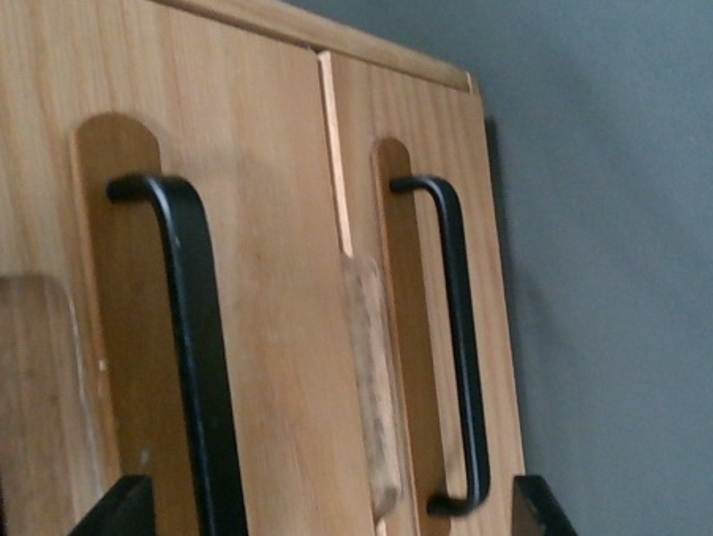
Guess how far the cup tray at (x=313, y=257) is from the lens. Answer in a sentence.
I don't see a cup tray.
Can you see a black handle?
yes
